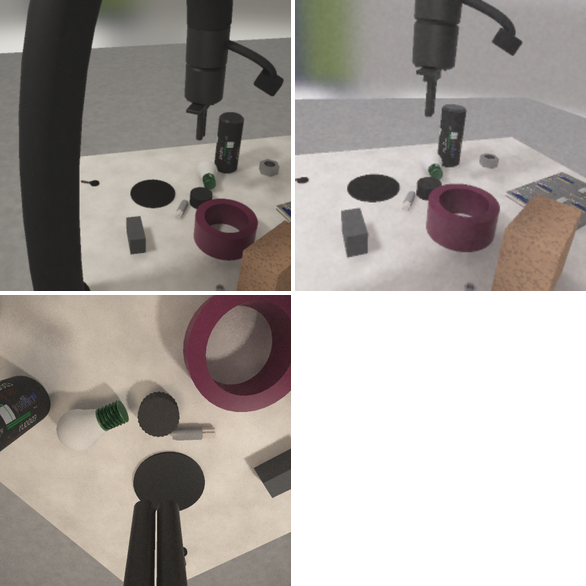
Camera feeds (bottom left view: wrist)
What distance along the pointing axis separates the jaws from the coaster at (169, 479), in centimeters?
14.6 centimeters in the pointing direction.
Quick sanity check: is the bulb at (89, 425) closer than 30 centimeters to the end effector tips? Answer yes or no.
Yes
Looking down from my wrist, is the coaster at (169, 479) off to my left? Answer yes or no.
No
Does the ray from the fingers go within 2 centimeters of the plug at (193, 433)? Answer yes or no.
No
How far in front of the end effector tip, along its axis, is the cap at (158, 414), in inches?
Around 5.0 inches to go.
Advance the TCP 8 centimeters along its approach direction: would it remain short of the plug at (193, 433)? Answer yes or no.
Yes
